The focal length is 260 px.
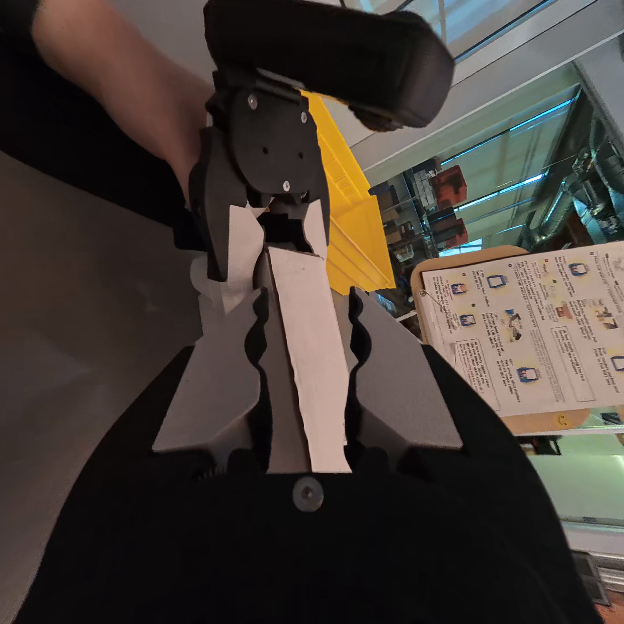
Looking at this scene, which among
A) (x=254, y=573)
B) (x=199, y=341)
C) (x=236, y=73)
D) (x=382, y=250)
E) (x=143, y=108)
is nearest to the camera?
(x=254, y=573)

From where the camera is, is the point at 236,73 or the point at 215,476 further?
the point at 236,73

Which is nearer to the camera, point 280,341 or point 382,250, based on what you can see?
point 280,341

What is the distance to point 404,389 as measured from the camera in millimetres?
76

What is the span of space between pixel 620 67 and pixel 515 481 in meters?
3.958

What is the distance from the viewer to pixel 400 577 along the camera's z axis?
41 millimetres

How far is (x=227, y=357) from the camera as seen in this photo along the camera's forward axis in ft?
0.289

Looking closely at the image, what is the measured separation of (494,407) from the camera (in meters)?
0.456

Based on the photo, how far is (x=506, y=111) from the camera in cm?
280.2

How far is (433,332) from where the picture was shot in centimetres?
49.1

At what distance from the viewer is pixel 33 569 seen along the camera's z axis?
11.7 cm

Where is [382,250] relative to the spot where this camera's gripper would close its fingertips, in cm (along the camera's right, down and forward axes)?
(13.9, -10.7, 35.6)

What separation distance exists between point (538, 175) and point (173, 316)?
6.231 metres

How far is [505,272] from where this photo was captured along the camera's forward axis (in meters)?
0.507

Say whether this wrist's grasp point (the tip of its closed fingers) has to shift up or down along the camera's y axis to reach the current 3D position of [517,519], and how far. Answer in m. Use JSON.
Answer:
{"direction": "down", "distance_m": 0.053}

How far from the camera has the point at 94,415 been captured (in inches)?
5.88

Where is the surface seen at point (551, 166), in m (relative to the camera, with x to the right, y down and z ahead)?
(3.889, -2.365, 4.247)

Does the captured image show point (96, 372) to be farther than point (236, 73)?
Yes

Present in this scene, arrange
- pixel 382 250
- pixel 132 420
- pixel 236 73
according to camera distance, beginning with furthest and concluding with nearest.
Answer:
pixel 382 250 → pixel 236 73 → pixel 132 420

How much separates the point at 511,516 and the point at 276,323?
122 millimetres

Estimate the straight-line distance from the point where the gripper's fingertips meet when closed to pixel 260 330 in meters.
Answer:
0.054

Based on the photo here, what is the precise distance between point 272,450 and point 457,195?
4423mm

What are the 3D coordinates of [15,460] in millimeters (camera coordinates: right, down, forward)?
(-137, 69, 121)

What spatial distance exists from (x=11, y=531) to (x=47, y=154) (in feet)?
0.630

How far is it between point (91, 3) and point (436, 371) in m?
0.237

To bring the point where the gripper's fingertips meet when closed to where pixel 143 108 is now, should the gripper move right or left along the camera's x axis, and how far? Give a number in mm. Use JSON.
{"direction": "left", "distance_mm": 91}

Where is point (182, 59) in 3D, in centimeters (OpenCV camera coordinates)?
(-14.3, -28.0, 29.1)
